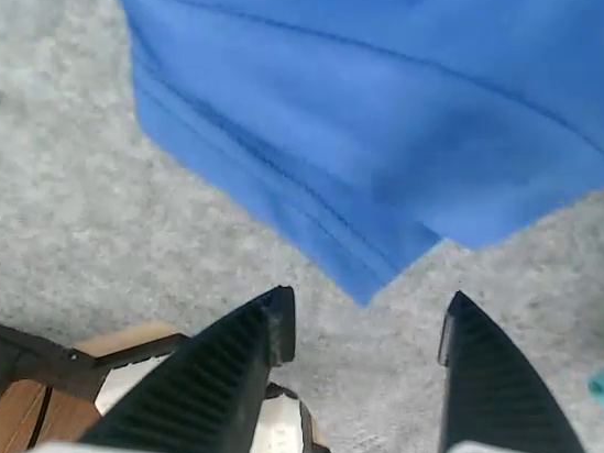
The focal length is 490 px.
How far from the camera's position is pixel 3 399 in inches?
11.14

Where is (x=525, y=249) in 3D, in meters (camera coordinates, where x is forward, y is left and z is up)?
(0.159, -0.073, -0.007)

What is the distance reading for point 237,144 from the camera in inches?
6.04

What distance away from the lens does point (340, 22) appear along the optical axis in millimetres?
124

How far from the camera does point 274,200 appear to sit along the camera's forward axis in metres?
0.17

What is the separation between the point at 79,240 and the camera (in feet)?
0.64

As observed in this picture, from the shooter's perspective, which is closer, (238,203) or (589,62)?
(589,62)

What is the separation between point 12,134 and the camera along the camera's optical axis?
167 millimetres

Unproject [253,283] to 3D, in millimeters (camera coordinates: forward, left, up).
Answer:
(194, 19, -22)

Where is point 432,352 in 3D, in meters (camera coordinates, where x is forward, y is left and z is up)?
(0.201, -0.054, -0.052)

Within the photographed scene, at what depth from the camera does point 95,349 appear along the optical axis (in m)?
0.25

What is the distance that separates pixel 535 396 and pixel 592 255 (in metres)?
0.09

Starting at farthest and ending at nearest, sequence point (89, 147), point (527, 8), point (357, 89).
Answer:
point (89, 147) > point (357, 89) > point (527, 8)

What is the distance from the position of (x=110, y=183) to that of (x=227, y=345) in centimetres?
9.2

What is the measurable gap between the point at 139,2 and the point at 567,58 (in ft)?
0.36

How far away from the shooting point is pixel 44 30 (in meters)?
0.14

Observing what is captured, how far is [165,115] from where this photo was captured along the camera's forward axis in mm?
152

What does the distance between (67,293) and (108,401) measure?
5.9 centimetres

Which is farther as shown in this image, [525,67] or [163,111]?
[163,111]

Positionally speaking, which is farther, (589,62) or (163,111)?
(163,111)

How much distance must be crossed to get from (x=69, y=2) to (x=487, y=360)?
0.14 meters

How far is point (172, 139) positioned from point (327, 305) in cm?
8.5

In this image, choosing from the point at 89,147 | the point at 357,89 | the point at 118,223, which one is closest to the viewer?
the point at 357,89
